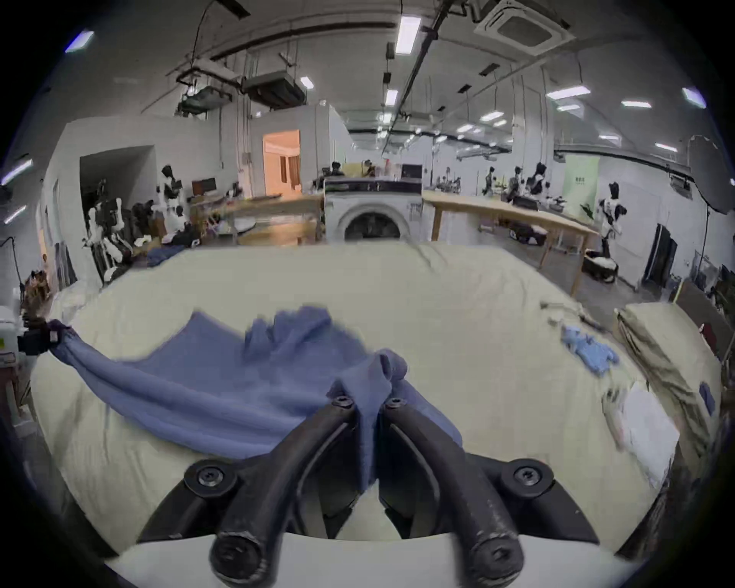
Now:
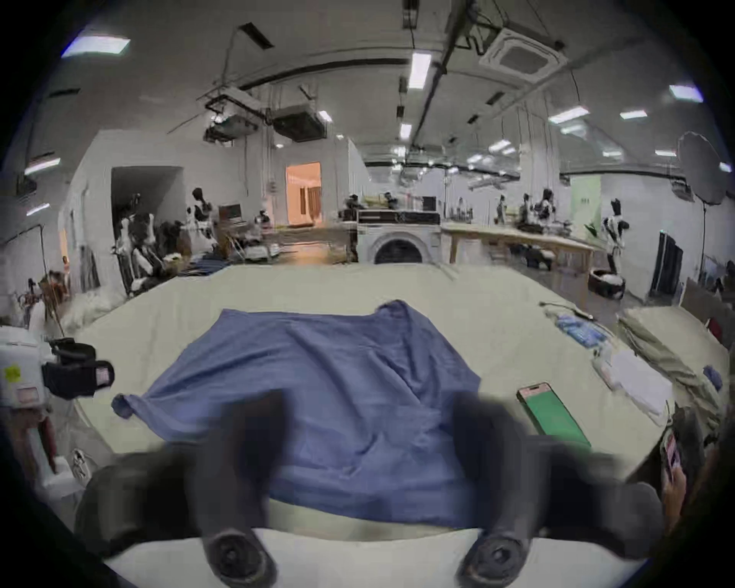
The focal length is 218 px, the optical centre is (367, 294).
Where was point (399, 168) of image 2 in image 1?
[384, 135]
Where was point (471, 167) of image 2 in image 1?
[460, 136]
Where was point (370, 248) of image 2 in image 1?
[340, 220]
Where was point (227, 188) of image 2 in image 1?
[201, 161]
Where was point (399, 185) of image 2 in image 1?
[384, 152]
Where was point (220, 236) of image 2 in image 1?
[193, 212]
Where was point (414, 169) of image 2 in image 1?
[400, 137]
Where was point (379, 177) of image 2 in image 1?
[363, 144]
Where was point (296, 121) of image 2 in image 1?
[273, 88]
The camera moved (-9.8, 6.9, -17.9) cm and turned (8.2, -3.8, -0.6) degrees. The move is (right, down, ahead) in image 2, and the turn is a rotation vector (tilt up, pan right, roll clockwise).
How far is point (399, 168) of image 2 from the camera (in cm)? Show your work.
Same point in image 1: (384, 135)
Lens distortion: too large to triangulate
Depth: about 671.9 cm
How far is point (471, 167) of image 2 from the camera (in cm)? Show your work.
Same point in image 1: (460, 136)
Lens distortion: too large to triangulate
Depth: about 631.8 cm
